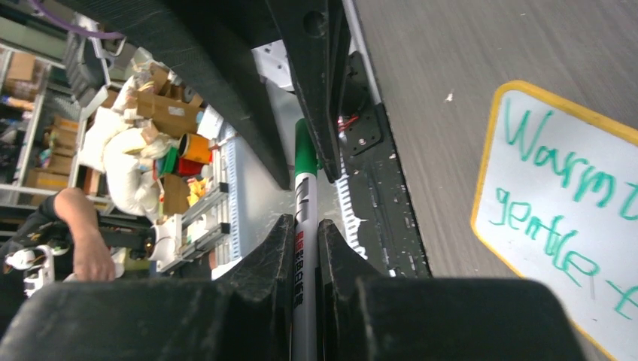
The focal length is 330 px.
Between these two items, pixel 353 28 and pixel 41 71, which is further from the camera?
pixel 41 71

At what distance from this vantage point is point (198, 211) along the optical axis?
0.96m

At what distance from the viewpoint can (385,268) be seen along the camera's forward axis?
1.591 ft

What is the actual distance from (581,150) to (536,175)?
0.155 feet

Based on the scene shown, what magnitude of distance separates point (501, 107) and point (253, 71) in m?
0.20

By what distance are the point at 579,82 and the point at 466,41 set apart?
0.16 meters

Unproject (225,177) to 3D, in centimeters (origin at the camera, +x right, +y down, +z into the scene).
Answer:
(-25.3, -1.9, 92.0)

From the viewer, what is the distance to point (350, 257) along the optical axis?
9.6 centimetres

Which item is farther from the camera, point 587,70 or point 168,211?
point 168,211

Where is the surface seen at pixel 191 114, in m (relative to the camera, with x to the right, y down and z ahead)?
(-1.132, -0.641, 2.972)

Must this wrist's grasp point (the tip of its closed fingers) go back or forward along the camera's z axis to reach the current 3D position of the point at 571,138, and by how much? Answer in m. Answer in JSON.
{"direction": "forward", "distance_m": 0.059}

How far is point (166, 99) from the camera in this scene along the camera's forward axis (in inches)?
114.29

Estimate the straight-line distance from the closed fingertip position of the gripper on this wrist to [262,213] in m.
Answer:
0.62

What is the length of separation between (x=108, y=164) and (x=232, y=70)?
3.41 meters

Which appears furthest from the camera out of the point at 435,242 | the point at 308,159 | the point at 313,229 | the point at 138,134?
the point at 138,134

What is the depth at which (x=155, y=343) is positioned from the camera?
0.03 metres

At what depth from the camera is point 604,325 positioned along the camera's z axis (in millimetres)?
266

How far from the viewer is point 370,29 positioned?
60.6 cm

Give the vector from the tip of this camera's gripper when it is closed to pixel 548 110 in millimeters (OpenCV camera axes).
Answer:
(158, -67, 63)

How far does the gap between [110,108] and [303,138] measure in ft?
12.30

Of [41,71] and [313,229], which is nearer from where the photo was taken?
[313,229]

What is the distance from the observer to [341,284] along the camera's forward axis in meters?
0.07

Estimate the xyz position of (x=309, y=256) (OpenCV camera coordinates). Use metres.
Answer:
(-0.002, 0.026, 0.117)

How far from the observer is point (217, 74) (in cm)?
12.2

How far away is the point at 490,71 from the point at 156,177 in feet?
9.84

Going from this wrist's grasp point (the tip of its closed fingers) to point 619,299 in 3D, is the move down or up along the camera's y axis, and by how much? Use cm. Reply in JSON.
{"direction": "down", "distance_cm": 6.7}

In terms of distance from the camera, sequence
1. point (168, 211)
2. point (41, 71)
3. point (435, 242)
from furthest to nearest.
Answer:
1. point (41, 71)
2. point (168, 211)
3. point (435, 242)
